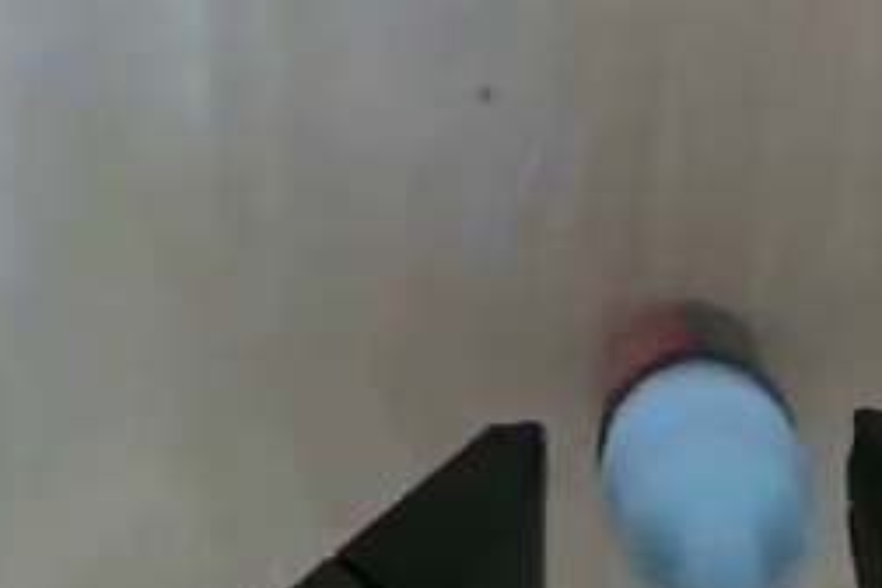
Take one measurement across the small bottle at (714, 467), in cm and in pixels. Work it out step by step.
Actual size ≈ 1.9 cm
Opposite edges: (600, 467), (806, 467)
Apparent size = 806 − 600 = 206 px
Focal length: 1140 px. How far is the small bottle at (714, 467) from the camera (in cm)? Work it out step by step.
Depth = focal length × actual size / apparent size = 1140 × 1.9 / 206 = 10.5 cm
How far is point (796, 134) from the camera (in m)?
0.121
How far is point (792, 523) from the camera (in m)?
0.099
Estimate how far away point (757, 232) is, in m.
0.123
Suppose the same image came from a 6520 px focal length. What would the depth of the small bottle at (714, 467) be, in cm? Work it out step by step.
Depth = focal length × actual size / apparent size = 6520 × 1.9 / 206 = 60.1 cm
